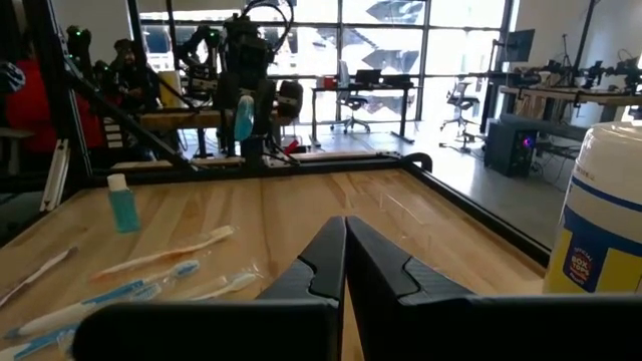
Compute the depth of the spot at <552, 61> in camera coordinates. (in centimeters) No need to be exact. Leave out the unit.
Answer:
344
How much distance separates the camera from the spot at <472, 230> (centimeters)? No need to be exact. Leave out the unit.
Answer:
51
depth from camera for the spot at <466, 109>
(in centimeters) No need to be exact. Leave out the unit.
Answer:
446
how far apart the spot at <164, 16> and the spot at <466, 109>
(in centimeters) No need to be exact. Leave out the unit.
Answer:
394
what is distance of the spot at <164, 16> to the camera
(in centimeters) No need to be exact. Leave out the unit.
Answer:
354
